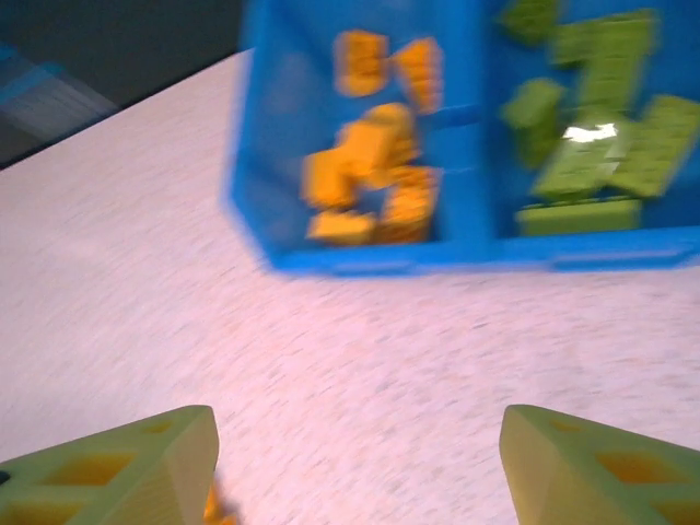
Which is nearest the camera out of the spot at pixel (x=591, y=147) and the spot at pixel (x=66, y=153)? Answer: The spot at pixel (x=591, y=147)
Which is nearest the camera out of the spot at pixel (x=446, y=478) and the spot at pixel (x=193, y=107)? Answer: The spot at pixel (x=446, y=478)
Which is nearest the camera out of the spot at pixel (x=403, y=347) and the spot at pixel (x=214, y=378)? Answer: The spot at pixel (x=403, y=347)
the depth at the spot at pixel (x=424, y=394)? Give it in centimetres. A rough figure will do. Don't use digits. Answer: Thirty-one centimetres
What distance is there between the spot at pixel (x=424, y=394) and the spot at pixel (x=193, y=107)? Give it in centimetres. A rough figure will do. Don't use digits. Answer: Forty-one centimetres
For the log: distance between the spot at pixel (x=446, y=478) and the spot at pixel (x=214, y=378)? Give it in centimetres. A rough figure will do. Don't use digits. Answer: Twenty-two centimetres
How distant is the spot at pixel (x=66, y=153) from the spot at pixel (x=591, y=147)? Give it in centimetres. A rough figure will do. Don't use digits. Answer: Sixty-four centimetres
